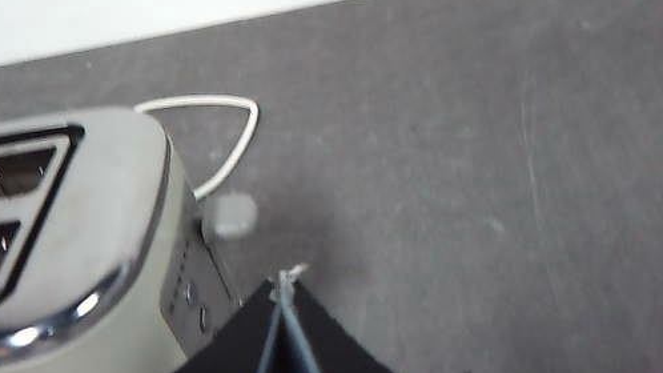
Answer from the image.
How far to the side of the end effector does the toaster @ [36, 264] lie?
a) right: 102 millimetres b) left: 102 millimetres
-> b
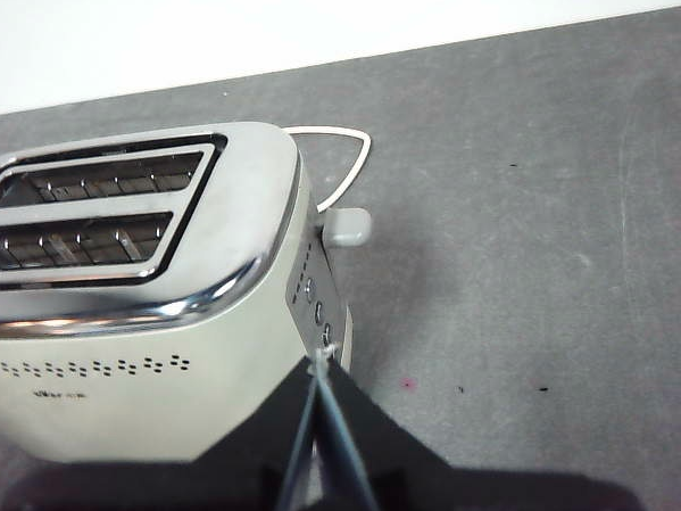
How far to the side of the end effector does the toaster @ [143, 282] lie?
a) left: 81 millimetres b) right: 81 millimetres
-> a
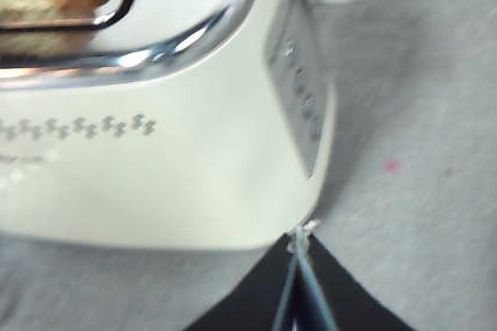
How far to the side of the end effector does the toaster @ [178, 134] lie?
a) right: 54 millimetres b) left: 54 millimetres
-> b
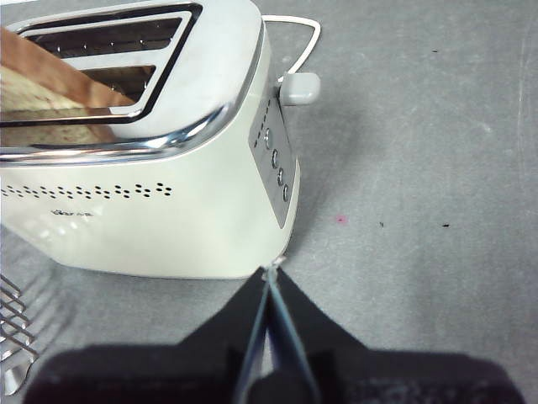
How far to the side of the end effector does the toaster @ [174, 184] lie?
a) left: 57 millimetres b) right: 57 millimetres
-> a
